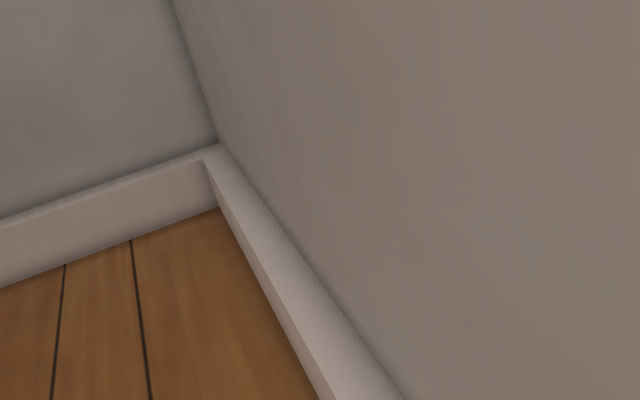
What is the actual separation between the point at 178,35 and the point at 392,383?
850 mm

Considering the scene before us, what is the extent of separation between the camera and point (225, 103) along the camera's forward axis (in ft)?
2.979

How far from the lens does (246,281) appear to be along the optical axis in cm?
93.3

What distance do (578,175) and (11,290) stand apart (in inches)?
45.44

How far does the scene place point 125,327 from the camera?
2.951ft

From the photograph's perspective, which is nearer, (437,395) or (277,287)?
(437,395)

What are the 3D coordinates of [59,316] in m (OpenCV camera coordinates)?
(-0.436, 0.195, 0.976)

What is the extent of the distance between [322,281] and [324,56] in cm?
35.5

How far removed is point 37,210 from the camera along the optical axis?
3.717ft

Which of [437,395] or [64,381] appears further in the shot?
[64,381]

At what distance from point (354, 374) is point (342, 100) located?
286 millimetres

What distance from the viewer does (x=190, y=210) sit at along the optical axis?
119.9 cm

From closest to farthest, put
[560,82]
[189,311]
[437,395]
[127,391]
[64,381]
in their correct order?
[560,82]
[437,395]
[127,391]
[64,381]
[189,311]

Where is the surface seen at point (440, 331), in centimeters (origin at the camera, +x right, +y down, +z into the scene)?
(7.1, 7.8, 34.4)

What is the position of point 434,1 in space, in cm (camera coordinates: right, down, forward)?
(4.2, -7.3, 21.5)

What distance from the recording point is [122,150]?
3.839ft

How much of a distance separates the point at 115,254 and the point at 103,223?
68mm

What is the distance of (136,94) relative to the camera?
114.2 centimetres

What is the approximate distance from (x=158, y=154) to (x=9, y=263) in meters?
0.348

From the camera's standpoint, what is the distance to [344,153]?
0.397 meters

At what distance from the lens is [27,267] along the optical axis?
1128 mm

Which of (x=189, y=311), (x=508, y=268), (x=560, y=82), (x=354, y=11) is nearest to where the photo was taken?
(x=560, y=82)

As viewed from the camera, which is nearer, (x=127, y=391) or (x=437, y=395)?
(x=437, y=395)
